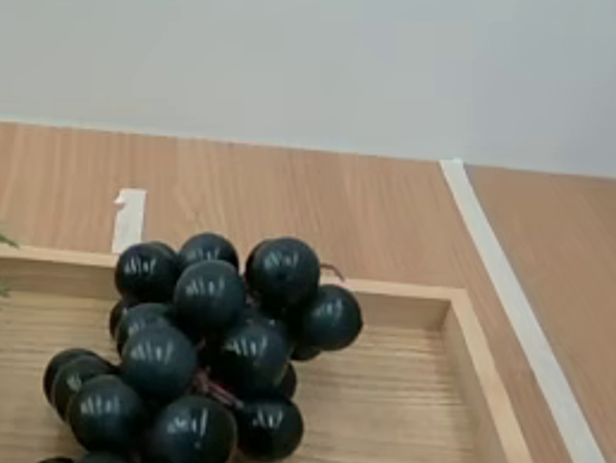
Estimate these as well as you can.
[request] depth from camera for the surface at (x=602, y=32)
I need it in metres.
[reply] 0.486 metres
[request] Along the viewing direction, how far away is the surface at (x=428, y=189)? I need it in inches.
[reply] 19.0 inches
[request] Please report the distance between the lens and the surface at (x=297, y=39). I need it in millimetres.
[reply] 468 millimetres
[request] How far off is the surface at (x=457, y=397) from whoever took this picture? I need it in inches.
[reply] 13.1 inches
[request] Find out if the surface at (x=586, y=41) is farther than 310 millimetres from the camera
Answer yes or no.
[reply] Yes
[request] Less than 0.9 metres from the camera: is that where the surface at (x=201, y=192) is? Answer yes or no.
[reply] Yes
